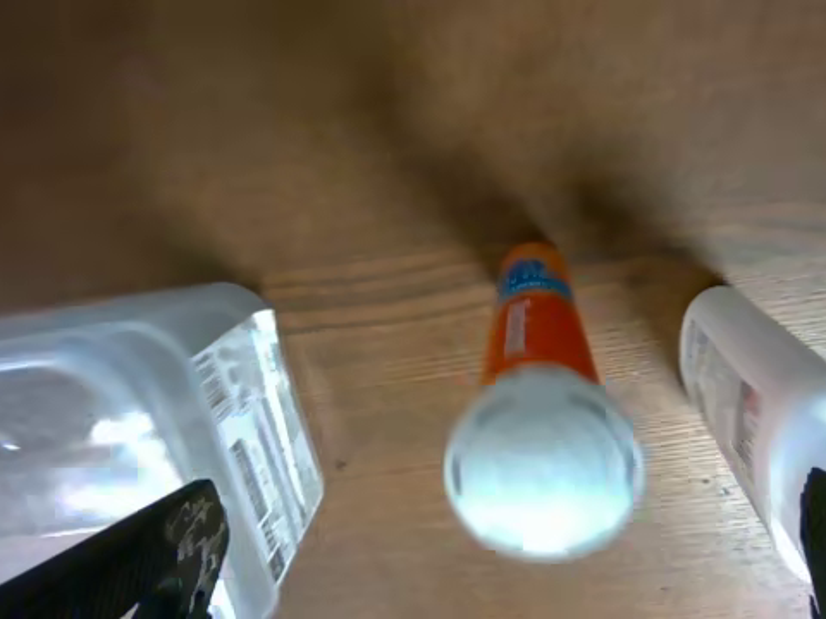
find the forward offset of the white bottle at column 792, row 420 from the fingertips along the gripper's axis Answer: 0.043 metres
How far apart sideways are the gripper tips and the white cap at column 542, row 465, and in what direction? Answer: 0.010 metres to the right
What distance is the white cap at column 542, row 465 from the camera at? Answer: 0.103 metres
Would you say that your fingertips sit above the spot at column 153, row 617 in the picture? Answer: yes
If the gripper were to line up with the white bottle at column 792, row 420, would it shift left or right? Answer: right
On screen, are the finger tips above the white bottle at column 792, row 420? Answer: no
